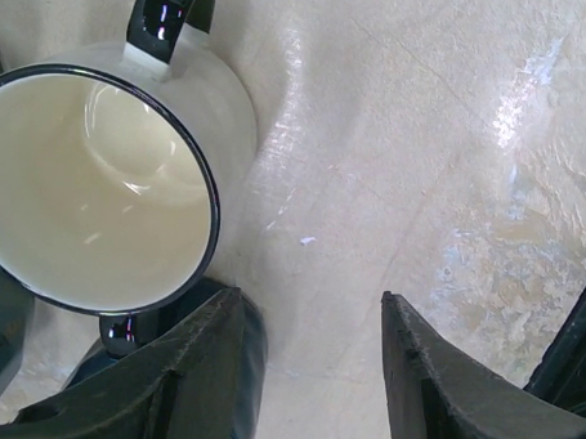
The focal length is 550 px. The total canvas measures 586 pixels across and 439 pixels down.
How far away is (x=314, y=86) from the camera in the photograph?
24.1 centimetres

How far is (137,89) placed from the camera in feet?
0.534

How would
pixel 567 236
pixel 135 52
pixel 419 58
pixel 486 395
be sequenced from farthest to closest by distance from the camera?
pixel 567 236 > pixel 419 58 > pixel 135 52 > pixel 486 395

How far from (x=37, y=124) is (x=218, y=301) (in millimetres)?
115

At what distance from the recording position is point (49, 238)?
0.211 meters

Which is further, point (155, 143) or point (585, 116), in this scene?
point (155, 143)

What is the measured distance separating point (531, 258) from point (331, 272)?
100mm

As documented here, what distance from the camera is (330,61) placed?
0.235 metres

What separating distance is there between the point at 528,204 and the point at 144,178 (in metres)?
0.184

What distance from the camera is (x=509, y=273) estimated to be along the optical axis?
10.69 inches

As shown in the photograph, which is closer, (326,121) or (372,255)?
(326,121)

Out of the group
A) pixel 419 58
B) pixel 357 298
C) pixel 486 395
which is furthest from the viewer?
pixel 357 298

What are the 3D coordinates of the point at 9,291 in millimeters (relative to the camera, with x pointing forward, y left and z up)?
(297, 145, -37)

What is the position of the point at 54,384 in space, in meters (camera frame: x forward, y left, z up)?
(0.347, 0.143, -0.099)

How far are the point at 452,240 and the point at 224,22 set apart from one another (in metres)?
0.145

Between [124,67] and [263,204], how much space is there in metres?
0.115

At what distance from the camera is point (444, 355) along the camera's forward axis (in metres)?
0.096

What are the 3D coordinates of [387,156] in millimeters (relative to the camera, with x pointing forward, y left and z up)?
(252, -44, 29)

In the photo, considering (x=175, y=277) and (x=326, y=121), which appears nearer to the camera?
(x=175, y=277)

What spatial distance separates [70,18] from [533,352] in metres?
0.281

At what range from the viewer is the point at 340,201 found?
10.45 inches

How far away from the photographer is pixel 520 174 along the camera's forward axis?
0.810ft

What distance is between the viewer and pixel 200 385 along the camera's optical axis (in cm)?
10.2
